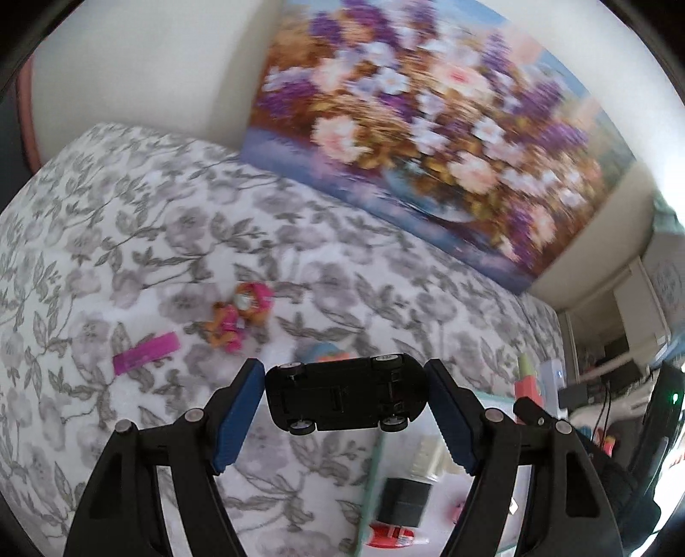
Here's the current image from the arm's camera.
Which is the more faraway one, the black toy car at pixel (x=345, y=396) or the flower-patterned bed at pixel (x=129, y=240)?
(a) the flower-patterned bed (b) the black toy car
(a) the flower-patterned bed
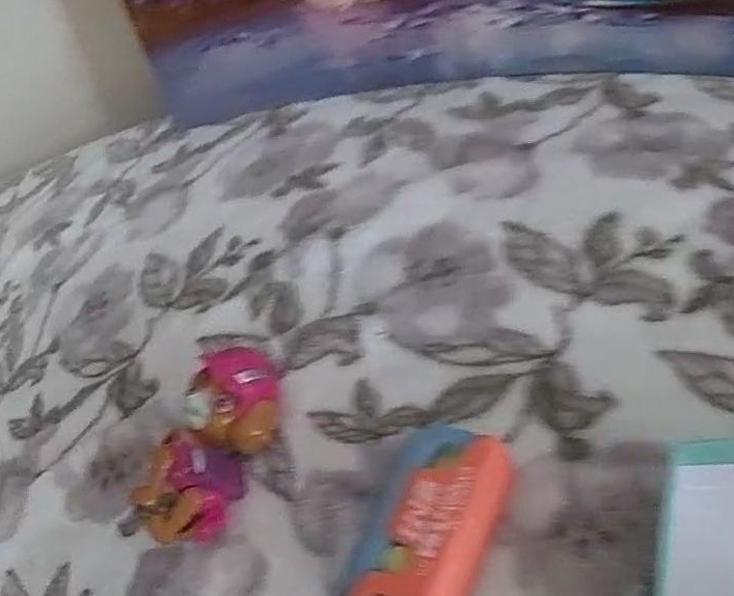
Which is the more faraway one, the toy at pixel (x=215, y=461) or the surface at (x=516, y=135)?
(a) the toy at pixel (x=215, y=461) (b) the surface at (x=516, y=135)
(b) the surface at (x=516, y=135)
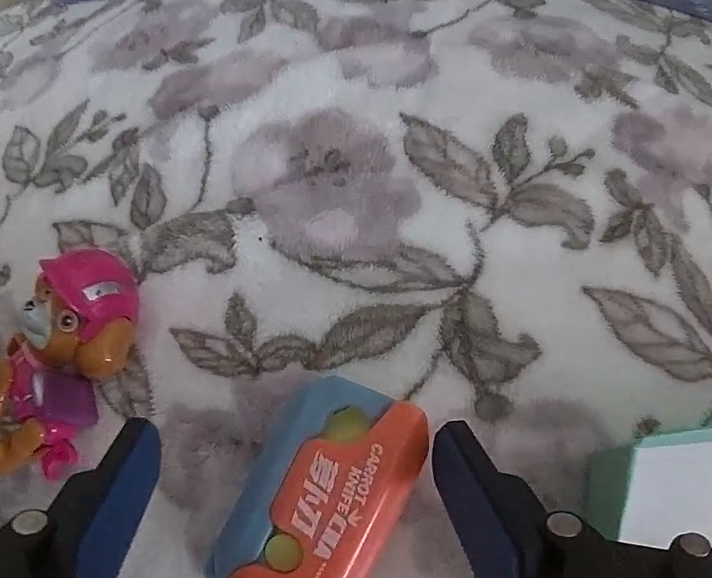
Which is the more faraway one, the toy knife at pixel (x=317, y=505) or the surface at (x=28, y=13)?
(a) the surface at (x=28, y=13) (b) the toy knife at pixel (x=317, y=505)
(a) the surface at (x=28, y=13)
